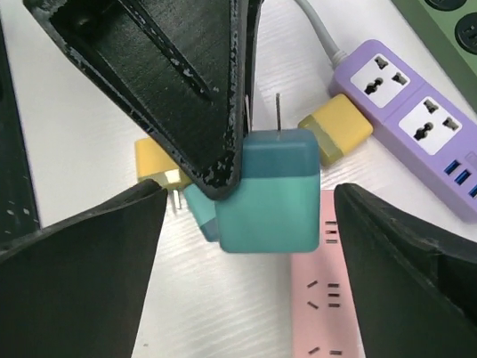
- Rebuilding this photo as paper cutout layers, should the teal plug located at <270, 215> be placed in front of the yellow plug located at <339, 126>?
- yes
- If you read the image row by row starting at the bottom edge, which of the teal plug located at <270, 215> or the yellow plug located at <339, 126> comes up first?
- the teal plug
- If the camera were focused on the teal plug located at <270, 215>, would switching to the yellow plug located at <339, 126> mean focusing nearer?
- no
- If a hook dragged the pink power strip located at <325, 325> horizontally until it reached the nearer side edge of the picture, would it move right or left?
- right
